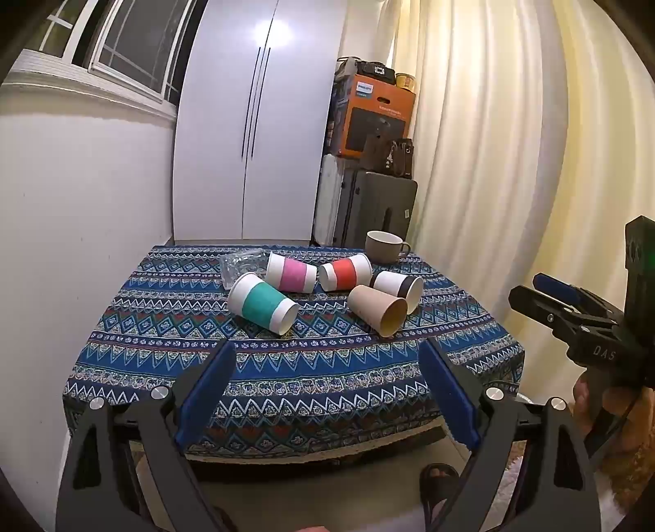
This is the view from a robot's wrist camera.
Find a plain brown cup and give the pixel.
[378, 309]
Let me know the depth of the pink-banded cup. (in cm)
roughly 45.2 cm
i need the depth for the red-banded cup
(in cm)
roughly 48.7 cm
